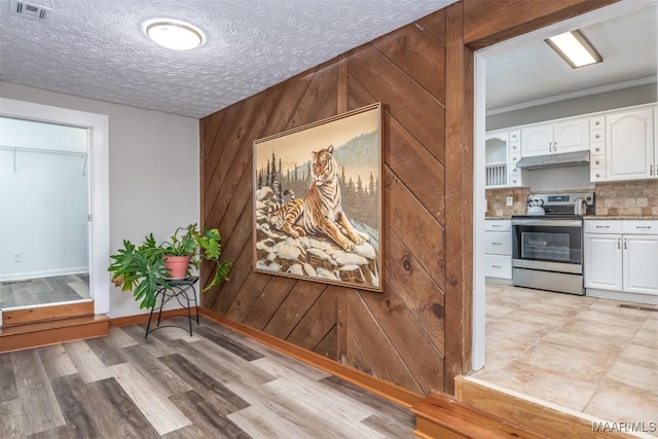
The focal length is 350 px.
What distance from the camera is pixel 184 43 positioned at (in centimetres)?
237

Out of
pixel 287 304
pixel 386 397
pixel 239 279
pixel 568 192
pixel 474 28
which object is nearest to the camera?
pixel 474 28

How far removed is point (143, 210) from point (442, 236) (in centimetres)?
347

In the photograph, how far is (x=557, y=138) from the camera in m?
4.51

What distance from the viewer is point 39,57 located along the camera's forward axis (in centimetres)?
270

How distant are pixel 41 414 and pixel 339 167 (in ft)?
7.99

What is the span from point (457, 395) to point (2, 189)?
7108 millimetres

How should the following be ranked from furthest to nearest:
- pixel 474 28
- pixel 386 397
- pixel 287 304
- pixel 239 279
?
1. pixel 239 279
2. pixel 287 304
3. pixel 386 397
4. pixel 474 28

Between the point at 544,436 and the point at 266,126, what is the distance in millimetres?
3049

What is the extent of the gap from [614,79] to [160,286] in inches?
222

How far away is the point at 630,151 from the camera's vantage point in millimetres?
3951

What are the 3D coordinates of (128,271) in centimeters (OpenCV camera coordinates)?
(-197, 51, 344)

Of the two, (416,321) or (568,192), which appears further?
(568,192)

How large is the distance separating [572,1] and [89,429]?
3.29 meters

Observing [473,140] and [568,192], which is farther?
[568,192]

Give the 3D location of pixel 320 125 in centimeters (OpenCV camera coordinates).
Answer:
(-7, -74, 278)

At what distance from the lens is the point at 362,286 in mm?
2445

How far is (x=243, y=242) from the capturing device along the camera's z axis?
3.69 metres

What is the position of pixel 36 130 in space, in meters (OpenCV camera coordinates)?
(-4.78, -1.46, 5.73)

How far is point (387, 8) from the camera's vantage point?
6.74 ft

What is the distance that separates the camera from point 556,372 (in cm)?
201

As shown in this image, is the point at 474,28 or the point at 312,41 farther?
the point at 312,41

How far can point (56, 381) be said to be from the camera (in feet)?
8.29
